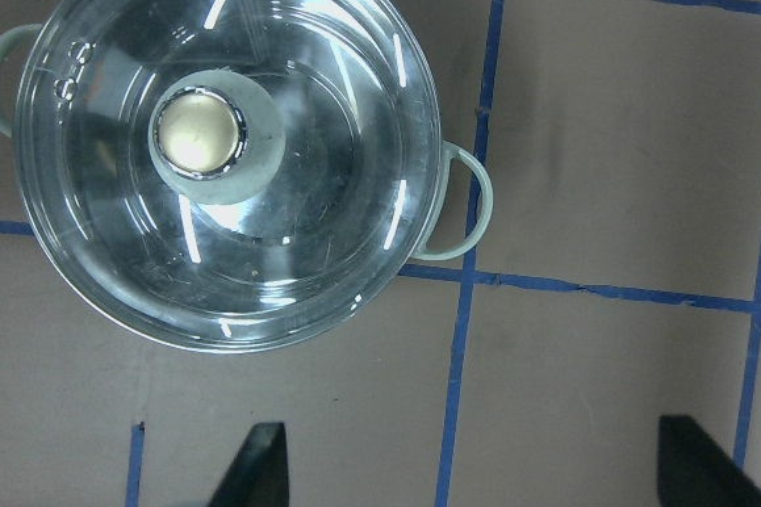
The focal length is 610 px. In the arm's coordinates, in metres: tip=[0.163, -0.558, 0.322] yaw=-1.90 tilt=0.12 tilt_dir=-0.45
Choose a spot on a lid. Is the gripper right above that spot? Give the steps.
Lid: at (229, 135)
Where the gripper would land: (434, 295)
Error right in the picture ~ -0.102 m
Error up in the picture ~ 0.099 m
Picture right, in the arm's axes = (cos(yaw), sin(yaw)) = (cos(-1.90), sin(-1.90)) = (-0.323, -0.946)
Picture up, in the arm's axes = (-sin(yaw), cos(yaw)) = (0.946, -0.323)
Move = error right * picture right + error up * picture up = -0.102 * (-0.323, -0.946) + 0.099 * (0.946, -0.323) = (0.127, 0.065) m
Target = tip + move = (0.163, -0.558) + (0.127, 0.065) = (0.290, -0.493) m
Length of the move = sqrt(0.127**2 + 0.065**2) = 0.143 m
Lined up (within 0.02 m)? 0.143 >= 0.02, so no
